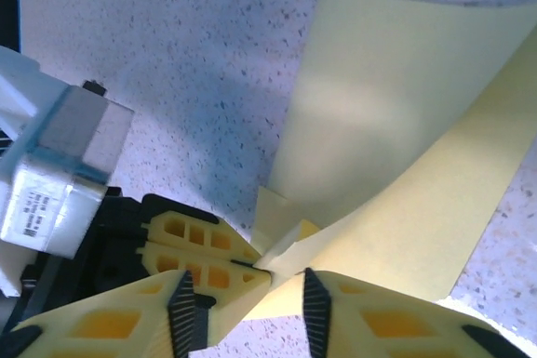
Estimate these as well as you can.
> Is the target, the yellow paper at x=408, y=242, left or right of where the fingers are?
Right
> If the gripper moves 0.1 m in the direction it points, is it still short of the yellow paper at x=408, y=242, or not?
No
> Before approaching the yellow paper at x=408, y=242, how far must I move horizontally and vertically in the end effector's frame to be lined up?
0.065 m to the right / 0.025 m down
